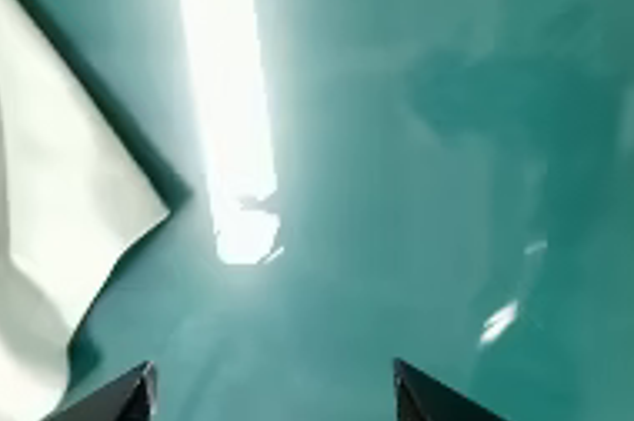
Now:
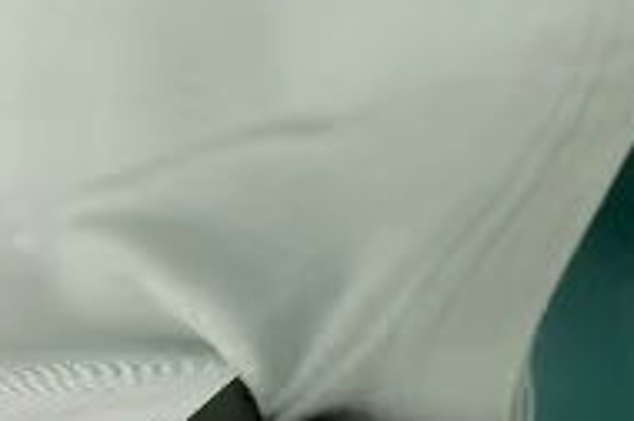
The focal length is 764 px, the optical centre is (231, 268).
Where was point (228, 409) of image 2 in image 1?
on the gripper
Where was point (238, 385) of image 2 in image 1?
on the gripper
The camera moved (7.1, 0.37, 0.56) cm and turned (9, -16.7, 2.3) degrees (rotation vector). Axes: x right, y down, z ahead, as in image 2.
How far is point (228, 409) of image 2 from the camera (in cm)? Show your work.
Match in image 1: it moves with the camera, so can't triangulate
Depth ≈ 13.8 cm
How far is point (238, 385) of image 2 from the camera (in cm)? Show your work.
Match in image 1: it moves with the camera, so can't triangulate
Depth ≈ 15.1 cm
